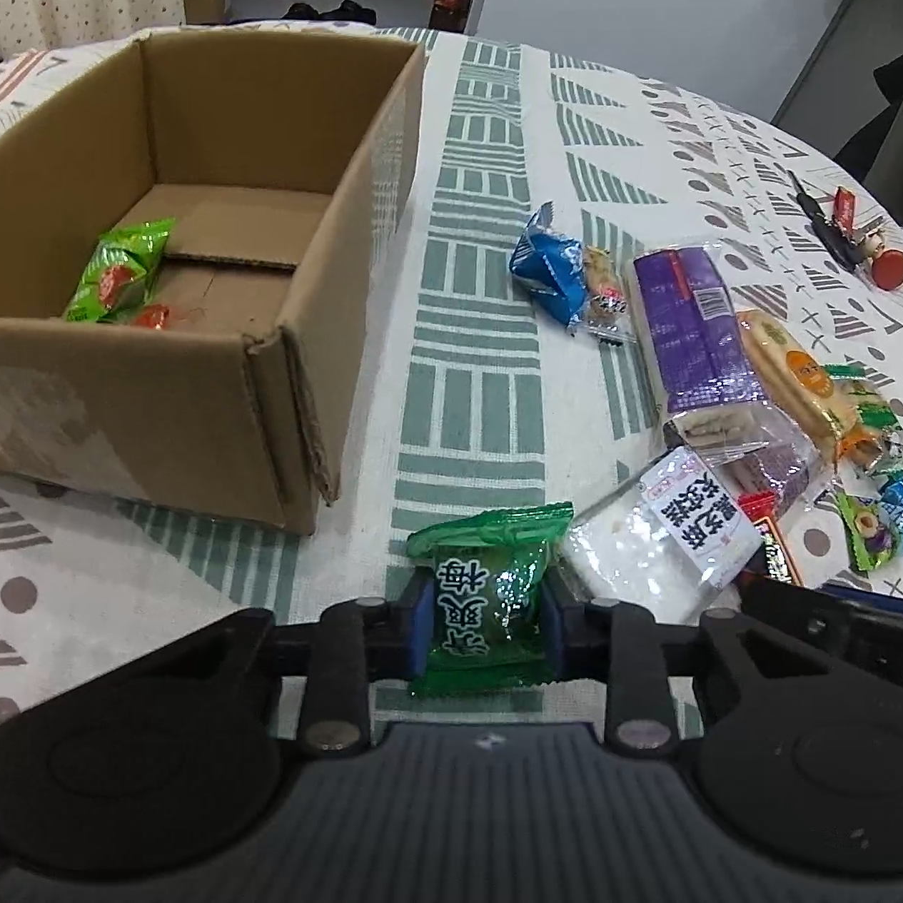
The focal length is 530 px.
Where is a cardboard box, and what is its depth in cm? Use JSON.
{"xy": [279, 143], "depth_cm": 23.1}
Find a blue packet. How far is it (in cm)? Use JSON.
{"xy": [545, 263], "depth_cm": 23.2}
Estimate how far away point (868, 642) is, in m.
0.108
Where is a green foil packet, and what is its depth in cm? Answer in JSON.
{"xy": [489, 560], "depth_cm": 14.2}
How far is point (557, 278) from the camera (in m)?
0.233
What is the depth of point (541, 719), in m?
0.160
